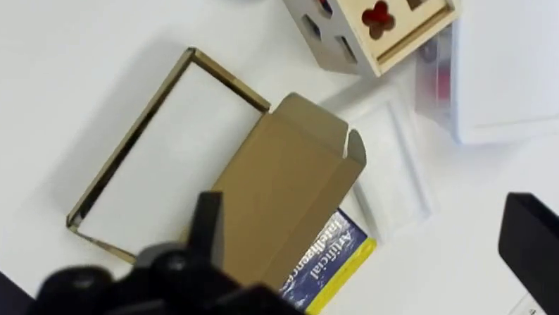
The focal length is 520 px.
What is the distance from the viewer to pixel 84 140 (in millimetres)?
637

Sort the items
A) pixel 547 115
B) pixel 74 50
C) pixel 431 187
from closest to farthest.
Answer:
pixel 74 50 → pixel 547 115 → pixel 431 187

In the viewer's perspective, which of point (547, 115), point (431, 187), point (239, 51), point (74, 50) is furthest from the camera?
point (431, 187)

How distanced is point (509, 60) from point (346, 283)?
41.5cm

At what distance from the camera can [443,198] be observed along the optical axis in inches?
34.63

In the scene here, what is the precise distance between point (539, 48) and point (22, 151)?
2.305 feet

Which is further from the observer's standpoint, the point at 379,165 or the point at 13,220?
the point at 379,165

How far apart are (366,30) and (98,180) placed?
0.365 meters

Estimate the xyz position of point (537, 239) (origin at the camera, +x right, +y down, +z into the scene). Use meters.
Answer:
(0.069, 0.022, 0.141)

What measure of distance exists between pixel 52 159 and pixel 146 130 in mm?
124

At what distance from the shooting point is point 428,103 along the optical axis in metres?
0.813

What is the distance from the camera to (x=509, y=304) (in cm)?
100.0

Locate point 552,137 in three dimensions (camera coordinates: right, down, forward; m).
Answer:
(0.491, -0.037, 0.945)

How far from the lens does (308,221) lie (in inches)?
23.39

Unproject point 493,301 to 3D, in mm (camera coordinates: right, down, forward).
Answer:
(401, 271, 982)

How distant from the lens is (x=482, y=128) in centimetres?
72.9

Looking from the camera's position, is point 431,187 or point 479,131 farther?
point 431,187

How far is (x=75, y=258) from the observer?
2.183 ft

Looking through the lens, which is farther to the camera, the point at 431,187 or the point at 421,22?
the point at 431,187

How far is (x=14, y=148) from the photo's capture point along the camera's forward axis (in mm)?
609

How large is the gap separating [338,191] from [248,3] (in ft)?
0.924

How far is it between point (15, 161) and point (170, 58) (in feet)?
0.739

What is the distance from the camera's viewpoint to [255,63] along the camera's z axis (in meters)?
0.703
